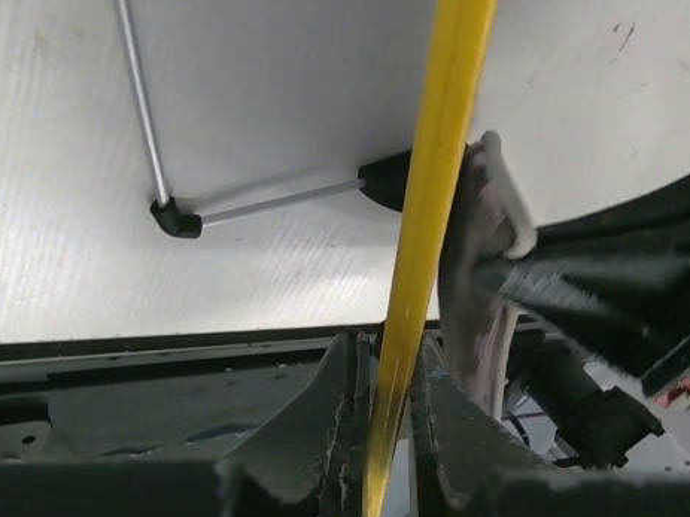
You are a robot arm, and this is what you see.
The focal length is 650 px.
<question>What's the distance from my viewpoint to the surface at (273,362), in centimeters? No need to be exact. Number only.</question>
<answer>41</answer>
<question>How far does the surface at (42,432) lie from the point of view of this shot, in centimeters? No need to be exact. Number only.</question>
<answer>33</answer>
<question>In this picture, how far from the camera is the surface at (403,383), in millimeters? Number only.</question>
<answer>110</answer>
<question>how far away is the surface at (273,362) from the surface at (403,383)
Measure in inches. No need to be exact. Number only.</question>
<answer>12</answer>
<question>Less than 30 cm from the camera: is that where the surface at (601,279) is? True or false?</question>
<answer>true</answer>
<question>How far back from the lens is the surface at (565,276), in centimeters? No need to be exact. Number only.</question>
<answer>23</answer>
